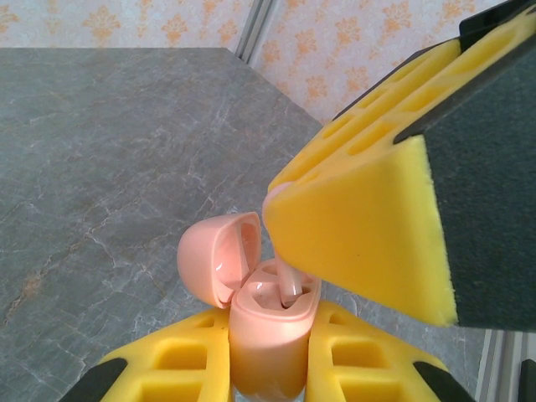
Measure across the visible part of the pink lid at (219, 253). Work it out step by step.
True span ≈ 2.4 cm
Edges: (219, 216), (219, 306)
Span in the image = 306 - 216 = 90 px
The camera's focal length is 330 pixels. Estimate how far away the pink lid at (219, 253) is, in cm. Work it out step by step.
Distance = focal length × true span / span in the image = 330 × 2.4 / 90 = 8.8 cm
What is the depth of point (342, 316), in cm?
8.1
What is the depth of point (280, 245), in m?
0.078
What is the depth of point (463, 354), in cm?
39.2
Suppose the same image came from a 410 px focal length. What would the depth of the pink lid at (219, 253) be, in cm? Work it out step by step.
Distance = focal length × true span / span in the image = 410 × 2.4 / 90 = 10.9 cm
